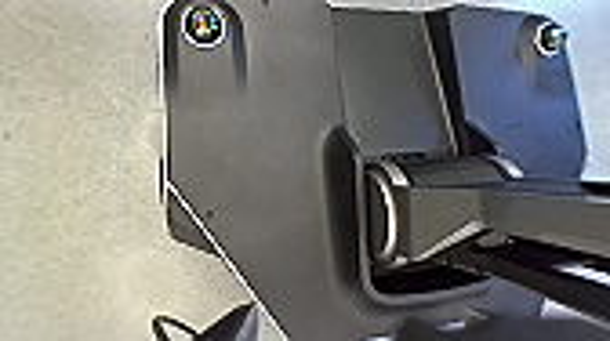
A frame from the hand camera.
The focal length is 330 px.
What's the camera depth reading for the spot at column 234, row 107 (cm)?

41.0

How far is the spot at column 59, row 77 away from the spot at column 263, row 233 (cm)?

54.0

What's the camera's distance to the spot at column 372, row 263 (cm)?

39.5

